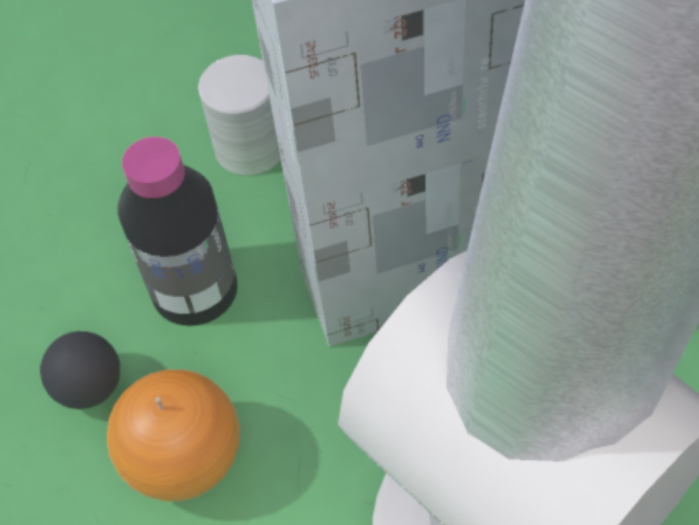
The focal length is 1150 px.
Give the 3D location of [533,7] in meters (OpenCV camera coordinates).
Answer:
(0.049, -0.068, 0.307)

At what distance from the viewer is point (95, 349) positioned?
2.065 feet

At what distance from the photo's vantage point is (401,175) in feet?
1.815

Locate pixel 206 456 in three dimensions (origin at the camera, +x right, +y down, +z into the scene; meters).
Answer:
(-0.072, 0.098, 0.581)

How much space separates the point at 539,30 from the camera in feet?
0.991

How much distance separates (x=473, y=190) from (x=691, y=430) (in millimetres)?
205

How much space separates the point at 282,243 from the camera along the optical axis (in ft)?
2.323

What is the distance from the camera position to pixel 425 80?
0.502 metres

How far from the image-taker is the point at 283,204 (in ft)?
2.377

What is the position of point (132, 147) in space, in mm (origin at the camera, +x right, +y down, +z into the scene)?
(-112, -59, 594)

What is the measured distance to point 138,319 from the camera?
68.5 cm

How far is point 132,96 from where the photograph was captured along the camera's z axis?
0.782 m

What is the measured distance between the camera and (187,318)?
0.672 metres

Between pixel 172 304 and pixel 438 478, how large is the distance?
0.269 m
